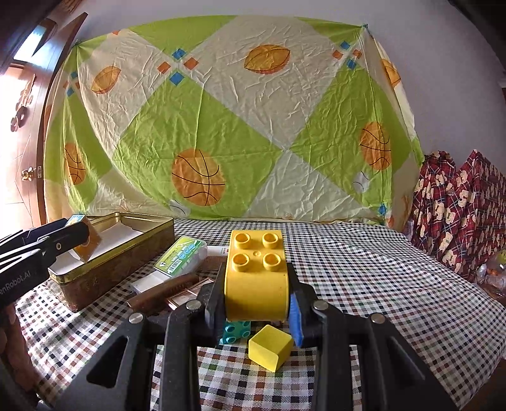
Q1. What's the actual width across the yellow plastic brick located at <257, 274> (centimeters)?
A1. about 3.0 cm

Q2. Distance of the yellow plastic brick located at <257, 274> from the lens (centimeters)?
A2. about 9.2 cm

Q3. The small yellow block located at <269, 347> — depth (centimeters)?
A3. about 12.3 cm

